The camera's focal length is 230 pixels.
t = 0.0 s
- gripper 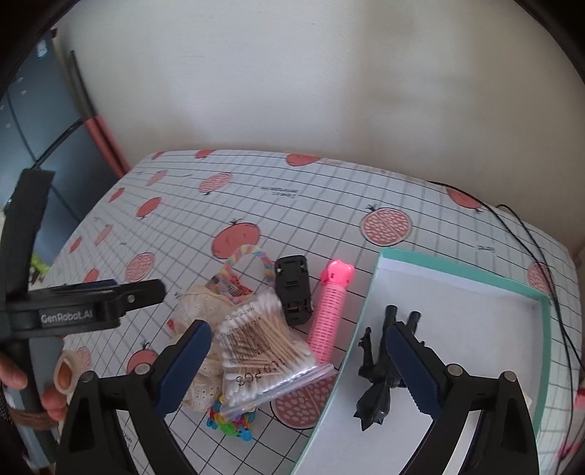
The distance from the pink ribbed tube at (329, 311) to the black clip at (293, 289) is 0.042 metres.
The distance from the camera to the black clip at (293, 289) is 0.209 metres.
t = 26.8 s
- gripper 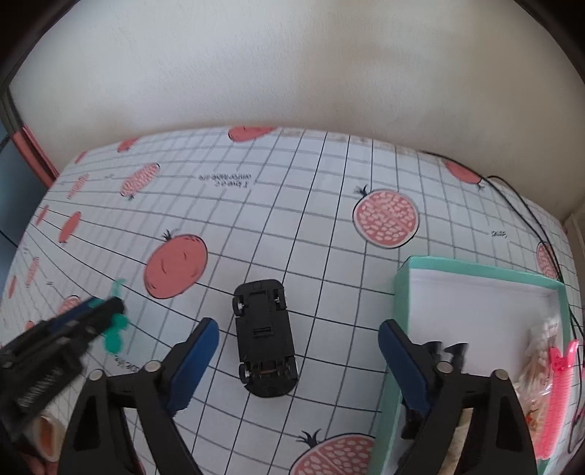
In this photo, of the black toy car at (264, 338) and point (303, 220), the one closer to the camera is the black toy car at (264, 338).
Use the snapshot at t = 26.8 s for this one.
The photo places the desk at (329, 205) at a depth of 0.197 metres.
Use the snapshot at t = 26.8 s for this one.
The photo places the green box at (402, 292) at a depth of 0.134 metres.
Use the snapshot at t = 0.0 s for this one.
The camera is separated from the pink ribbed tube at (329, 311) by 0.186 metres.
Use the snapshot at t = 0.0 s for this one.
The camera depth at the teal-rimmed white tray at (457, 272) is 0.185 metres.
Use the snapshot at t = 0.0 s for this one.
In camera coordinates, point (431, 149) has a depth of 0.304 metres.
